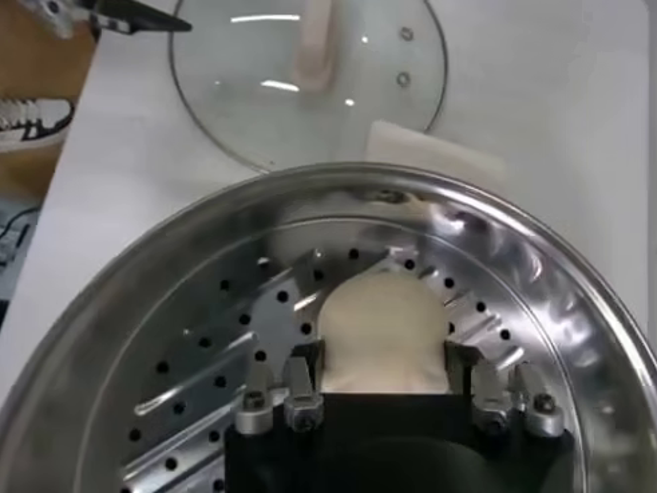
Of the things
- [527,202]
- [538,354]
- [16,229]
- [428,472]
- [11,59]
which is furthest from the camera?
[11,59]

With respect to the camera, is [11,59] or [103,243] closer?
[103,243]

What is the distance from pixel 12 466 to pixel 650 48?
0.682 meters

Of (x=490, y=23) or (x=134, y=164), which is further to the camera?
(x=490, y=23)

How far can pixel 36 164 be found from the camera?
1159 millimetres

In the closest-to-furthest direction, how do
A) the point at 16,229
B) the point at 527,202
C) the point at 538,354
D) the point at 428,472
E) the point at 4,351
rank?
the point at 428,472 → the point at 538,354 → the point at 4,351 → the point at 527,202 → the point at 16,229

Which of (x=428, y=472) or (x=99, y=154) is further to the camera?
(x=99, y=154)

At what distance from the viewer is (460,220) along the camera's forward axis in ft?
0.737

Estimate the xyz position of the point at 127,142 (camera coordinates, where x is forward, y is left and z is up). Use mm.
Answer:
(426, 187, 97)

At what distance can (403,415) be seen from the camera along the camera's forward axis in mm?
148

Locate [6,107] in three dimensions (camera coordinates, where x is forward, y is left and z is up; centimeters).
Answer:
(115.6, 80.2, 34.5)

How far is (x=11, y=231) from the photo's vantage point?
896 millimetres

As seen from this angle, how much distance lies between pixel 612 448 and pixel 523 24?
0.455 m

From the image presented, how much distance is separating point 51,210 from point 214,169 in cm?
14.5

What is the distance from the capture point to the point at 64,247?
0.401 meters

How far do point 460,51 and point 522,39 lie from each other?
79 mm

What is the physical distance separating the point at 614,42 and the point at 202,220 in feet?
1.775

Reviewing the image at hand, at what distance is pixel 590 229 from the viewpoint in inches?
17.29

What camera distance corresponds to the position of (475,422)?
142mm

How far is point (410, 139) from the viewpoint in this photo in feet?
0.755

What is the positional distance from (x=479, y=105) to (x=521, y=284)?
28.3 centimetres

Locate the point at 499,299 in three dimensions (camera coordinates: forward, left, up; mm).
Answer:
(254, -103, -32)

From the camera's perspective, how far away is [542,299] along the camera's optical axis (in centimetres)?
22.8
